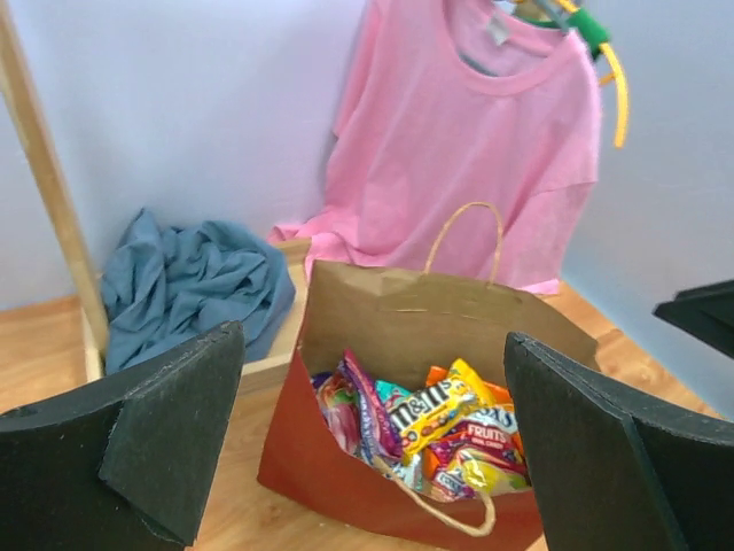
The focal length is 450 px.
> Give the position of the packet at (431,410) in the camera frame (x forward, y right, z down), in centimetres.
[47.1, 6.1, 13.7]
